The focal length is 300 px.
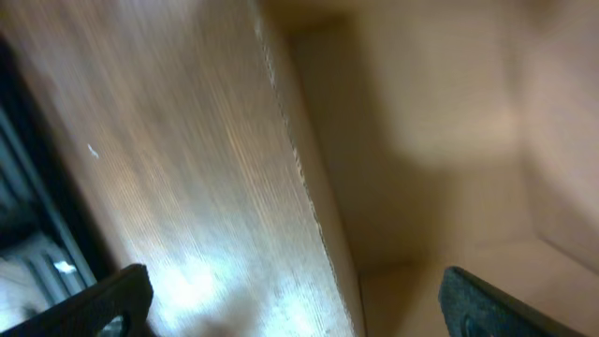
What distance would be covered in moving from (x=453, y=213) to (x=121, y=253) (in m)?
0.277

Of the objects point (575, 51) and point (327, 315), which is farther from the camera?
point (327, 315)

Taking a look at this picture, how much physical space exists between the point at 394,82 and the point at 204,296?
233mm

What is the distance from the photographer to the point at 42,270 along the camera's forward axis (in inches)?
10.07

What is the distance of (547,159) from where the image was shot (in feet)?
0.673

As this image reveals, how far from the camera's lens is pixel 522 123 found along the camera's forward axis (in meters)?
0.202

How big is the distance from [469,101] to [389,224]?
0.102 meters

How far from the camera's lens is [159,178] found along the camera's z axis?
247 mm

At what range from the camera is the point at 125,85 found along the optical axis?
23.4cm

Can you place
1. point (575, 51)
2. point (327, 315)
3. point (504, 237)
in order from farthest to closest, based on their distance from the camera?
point (327, 315), point (504, 237), point (575, 51)

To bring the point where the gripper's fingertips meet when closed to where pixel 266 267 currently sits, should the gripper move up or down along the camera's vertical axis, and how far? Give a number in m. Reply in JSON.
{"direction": "down", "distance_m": 0.048}

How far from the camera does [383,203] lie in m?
0.226

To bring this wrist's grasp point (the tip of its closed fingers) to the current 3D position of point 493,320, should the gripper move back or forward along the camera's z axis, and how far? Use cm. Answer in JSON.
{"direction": "back", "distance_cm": 2.5}

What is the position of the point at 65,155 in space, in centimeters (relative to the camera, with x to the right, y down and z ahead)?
(-19.5, -1.0, 25.4)

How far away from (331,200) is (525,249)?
147 mm

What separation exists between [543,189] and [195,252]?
26.8cm

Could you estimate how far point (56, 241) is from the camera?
0.815 feet

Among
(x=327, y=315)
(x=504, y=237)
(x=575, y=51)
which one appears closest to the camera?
(x=575, y=51)

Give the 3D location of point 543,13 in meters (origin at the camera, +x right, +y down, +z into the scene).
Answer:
(0.154, -0.096, 0.188)

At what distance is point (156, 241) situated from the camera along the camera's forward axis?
259 millimetres

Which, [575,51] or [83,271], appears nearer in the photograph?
[575,51]

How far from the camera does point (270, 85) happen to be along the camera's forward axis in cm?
22.0

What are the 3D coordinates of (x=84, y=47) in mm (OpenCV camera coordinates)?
(-164, -93, 232)

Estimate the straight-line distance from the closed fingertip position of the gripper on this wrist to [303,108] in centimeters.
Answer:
12.8

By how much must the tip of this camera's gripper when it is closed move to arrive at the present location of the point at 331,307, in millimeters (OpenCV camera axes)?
(29, 81, 155)

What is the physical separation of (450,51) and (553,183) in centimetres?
11.6
